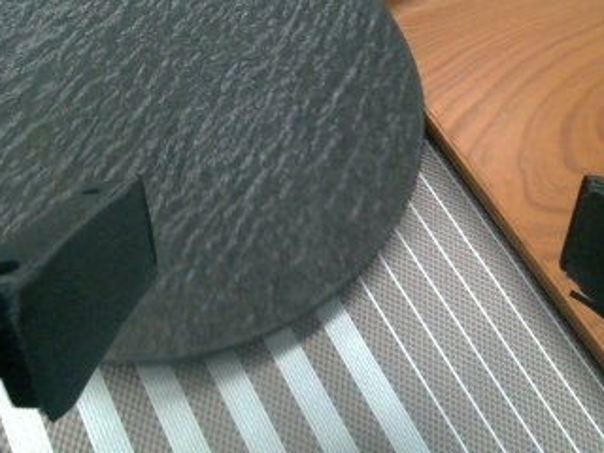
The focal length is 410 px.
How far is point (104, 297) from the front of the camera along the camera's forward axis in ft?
0.249

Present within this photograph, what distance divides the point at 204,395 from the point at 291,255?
0.198ft

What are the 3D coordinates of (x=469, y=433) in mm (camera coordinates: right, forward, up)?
(63, 150, -78)

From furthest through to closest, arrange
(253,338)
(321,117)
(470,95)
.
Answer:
(470,95)
(321,117)
(253,338)

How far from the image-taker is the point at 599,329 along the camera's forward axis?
16.0 cm

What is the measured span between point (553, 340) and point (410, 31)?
16.3 cm

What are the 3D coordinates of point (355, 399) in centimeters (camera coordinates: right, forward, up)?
(2.1, 15.3, -6.5)

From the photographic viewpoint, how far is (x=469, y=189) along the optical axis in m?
0.183

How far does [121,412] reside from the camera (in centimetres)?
14.9

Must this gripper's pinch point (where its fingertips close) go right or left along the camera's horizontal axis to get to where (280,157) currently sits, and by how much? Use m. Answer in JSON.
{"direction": "left", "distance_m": 0.021}

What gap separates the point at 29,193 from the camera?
15.9 cm

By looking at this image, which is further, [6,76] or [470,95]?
[470,95]

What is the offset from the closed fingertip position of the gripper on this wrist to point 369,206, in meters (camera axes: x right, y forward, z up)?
(0.013, 0.050, 0.003)

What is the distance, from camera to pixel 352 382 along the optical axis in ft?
0.509

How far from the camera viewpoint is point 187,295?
5.69 inches

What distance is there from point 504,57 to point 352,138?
0.341 feet

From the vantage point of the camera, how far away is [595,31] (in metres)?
0.211

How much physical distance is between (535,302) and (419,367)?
58mm

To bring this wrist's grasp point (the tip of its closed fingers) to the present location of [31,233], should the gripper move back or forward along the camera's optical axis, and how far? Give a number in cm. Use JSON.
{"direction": "back", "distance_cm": 3.8}

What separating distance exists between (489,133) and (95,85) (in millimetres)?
179

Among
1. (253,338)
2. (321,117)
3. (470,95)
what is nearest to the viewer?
(253,338)

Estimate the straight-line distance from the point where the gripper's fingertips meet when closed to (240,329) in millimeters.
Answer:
60

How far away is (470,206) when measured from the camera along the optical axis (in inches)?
7.11

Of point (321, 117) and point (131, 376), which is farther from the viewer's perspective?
point (321, 117)

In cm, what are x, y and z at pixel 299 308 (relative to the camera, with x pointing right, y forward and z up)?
(-0.1, 14.1, -2.8)

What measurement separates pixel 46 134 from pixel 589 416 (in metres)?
0.244

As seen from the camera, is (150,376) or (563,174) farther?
(563,174)
